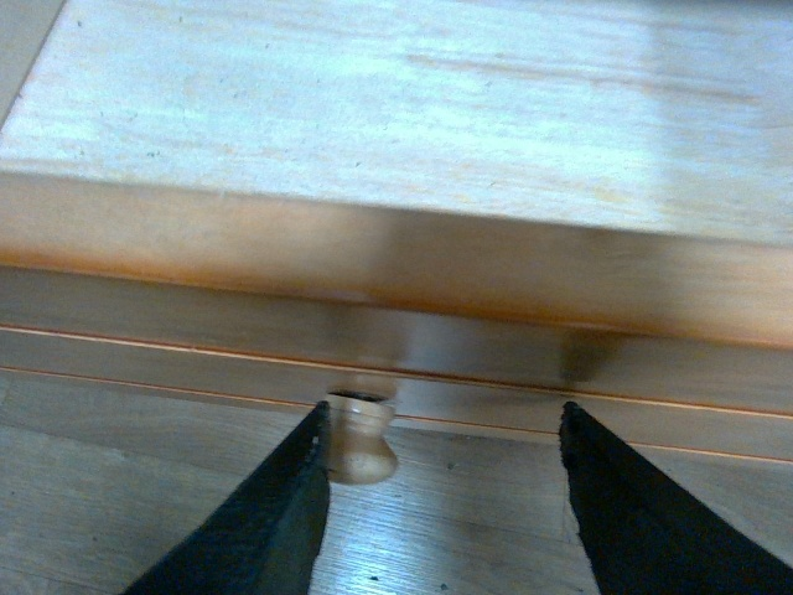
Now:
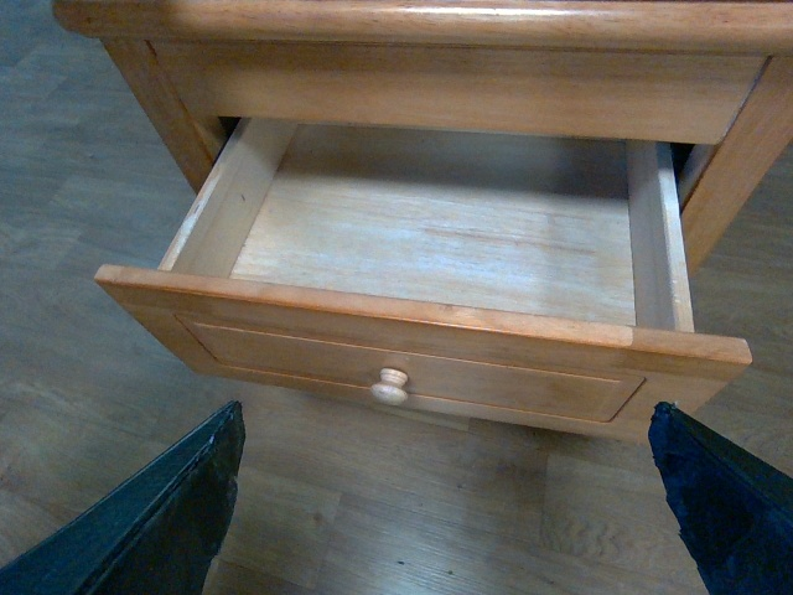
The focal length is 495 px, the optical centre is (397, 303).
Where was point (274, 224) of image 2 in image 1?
[87, 51]
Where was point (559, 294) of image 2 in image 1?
[693, 186]
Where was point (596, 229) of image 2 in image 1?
[752, 51]
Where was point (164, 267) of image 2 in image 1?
out of view
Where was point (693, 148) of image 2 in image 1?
out of view
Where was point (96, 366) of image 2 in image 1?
out of view
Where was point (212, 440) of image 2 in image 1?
on the gripper
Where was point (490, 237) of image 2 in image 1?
[539, 70]
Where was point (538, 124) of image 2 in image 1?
out of view
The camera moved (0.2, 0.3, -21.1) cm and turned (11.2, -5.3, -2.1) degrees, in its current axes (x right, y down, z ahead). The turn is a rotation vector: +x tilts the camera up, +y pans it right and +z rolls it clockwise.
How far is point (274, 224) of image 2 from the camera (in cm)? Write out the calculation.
Match in image 1: (87, 51)
Lens distortion: small
With the camera's turn undone = (87, 51) rotated by (-11.2, 5.3, 2.1) degrees = (174, 163)
Shift in x = 174 - 274 = -100 px
Pixels from centre = 174 - 397 = -223 px
Depth = (focal length * move right - pixels from centre * move ahead) / shift = (495 * 0.2 - (-223) * (-21.1)) / (-100) = (99 - 4705.3) / (-100) = -4606.3 / (-100) = 46.1 cm
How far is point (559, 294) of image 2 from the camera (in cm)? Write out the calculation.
Match in image 1: (693, 186)
Lens distortion: small
With the camera's turn undone = (693, 186) rotated by (-11.2, 5.3, 2.1) degrees = (753, 293)
Shift in x = 753 - 559 = 194 px
Pixels from centre = 753 - 397 = 356 px
Depth = (focal length * move right - pixels from centre * move ahead) / shift = (495 * 0.2 - 356 * (-21.1)) / 194 = (99 - (-7511.6)) / 194 = 7610.6 / 194 = 39.2 cm
